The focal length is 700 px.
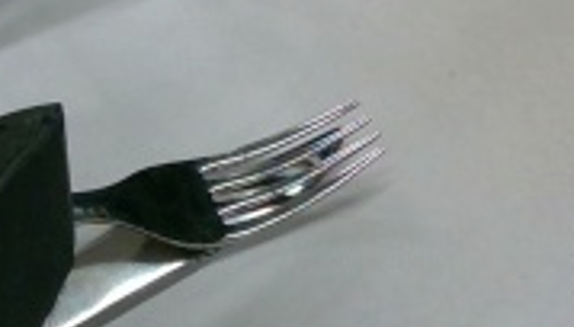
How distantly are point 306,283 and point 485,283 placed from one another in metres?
0.044

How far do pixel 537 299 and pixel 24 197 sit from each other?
5.13 inches

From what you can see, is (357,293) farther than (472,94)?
No

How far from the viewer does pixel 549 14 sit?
0.777ft

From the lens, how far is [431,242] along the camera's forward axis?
17.4 centimetres

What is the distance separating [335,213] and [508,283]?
0.146 ft

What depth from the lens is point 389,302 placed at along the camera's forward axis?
16.3 centimetres

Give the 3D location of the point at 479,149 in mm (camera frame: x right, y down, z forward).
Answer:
(53, -4, 195)

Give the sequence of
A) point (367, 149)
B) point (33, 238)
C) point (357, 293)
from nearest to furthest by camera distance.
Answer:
point (33, 238)
point (357, 293)
point (367, 149)

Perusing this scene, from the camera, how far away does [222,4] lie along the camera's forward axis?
0.687 feet

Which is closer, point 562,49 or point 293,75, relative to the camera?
point 293,75

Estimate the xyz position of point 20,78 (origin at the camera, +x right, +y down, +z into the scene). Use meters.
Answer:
(-0.070, -0.022, 0.179)

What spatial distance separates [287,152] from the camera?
18.1 cm

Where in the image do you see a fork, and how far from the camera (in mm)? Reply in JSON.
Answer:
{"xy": [251, 184], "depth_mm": 172}

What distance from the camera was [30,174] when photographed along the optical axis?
0.268 ft

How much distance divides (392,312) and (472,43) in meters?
0.099

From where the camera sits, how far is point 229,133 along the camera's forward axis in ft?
0.598

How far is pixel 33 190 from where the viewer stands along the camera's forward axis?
0.083m
